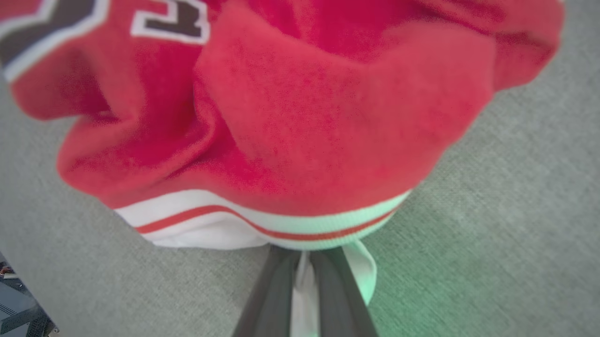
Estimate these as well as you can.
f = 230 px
[request] For this image, determine the depth of the surface at x=170, y=256. Roughly is fine. Don't use digits.
[reply] one hundred four millimetres
[request] how far away is the surface at x=170, y=256 from the surface at x=532, y=243
Roughly is fine. Don't use digits.
[reply] one hundred sixty millimetres
[request] In this image, is the surface at x=499, y=205 over 200 millimetres away from the camera?
[reply] no
[request] Give me the range from the camera to the surface at x=532, y=243. Roughly is fine. Don't use digits.
[reply] ninety-eight millimetres
[request] What's the distance between the surface at x=499, y=205 and the surface at x=160, y=254? Roughly is fine. Don't use digits.
[reply] one hundred fifty-one millimetres
